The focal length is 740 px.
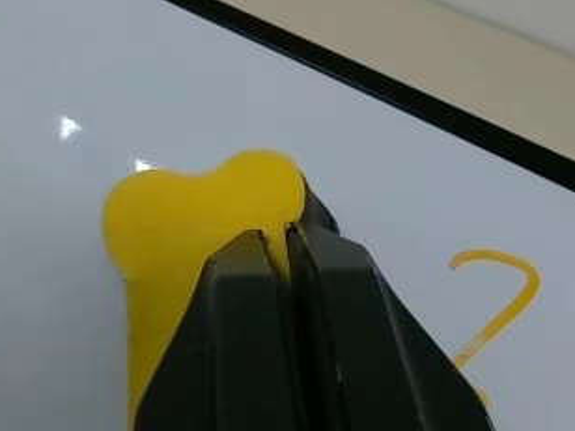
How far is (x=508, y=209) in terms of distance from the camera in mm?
125

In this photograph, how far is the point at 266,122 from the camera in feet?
0.444

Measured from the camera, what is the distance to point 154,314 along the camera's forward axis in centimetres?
11.2

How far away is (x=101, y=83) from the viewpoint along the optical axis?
0.143 metres

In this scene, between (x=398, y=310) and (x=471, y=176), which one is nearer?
(x=398, y=310)

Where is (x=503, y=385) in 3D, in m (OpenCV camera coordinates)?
(0.033, 0.026, 0.118)

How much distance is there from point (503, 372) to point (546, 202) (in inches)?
1.12

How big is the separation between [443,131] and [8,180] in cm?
8.2

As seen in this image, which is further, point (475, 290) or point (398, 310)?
point (475, 290)

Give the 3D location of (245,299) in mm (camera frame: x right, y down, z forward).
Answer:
(-4, 9, 75)

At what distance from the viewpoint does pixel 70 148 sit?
0.460 ft

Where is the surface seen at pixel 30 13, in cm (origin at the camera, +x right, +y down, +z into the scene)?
(-5.4, -4.3, 15.0)

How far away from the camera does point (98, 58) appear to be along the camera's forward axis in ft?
0.475

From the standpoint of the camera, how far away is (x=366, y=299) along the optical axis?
0.076 metres

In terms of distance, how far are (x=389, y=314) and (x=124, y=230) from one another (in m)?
0.057

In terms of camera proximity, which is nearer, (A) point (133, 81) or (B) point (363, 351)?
(B) point (363, 351)

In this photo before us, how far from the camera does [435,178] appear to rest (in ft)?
0.419

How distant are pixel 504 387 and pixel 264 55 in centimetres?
7.1

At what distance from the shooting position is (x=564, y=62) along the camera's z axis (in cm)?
50.3
